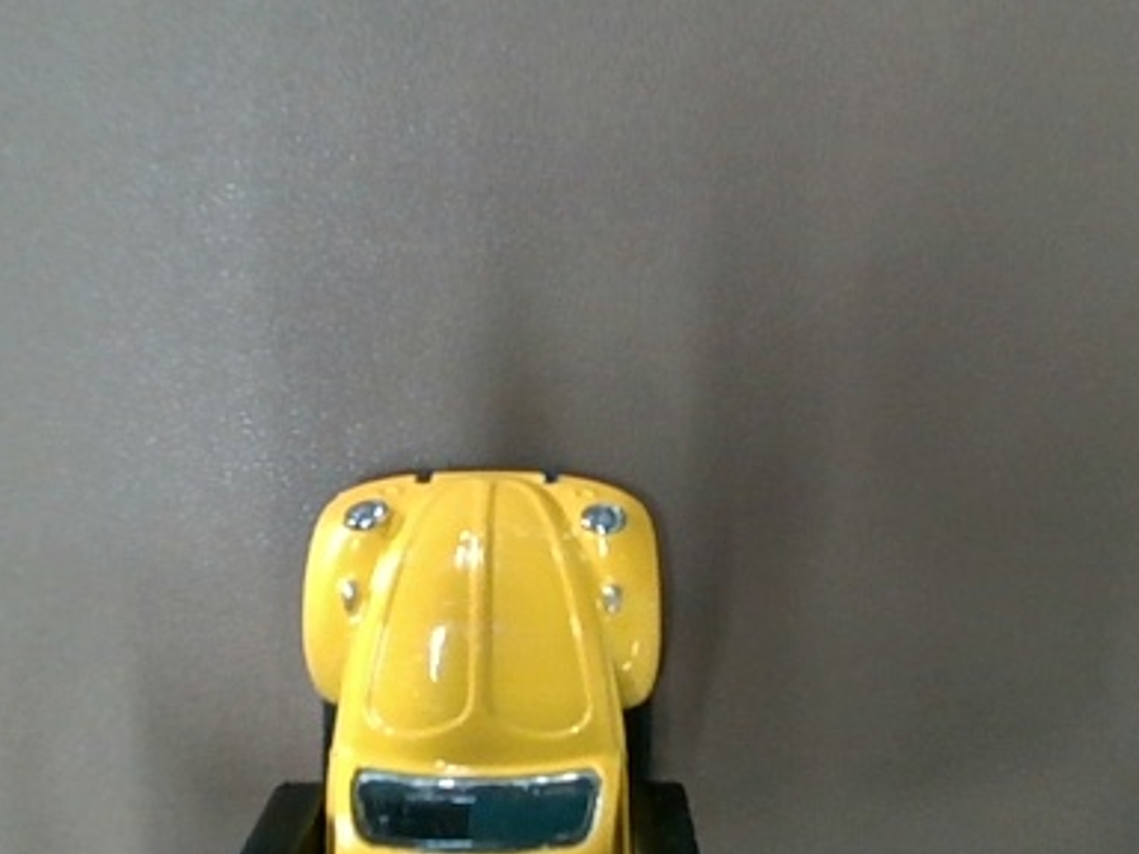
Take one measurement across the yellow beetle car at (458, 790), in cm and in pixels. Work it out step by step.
True size ~ 3.6 cm
Edge pixels: (327, 790), (627, 790)
Size in the image = 627 - 327 = 300 px
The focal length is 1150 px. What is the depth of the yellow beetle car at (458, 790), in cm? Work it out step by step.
Distance = focal length * true size / size in the image = 1150 * 3.6 / 300 = 13.8 cm
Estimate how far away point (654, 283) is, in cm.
16.6
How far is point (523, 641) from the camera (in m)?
0.142
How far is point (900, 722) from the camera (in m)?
0.170
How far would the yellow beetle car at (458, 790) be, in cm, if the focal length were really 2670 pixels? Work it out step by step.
Distance = focal length * true size / size in the image = 2670 * 3.6 / 300 = 32.0 cm
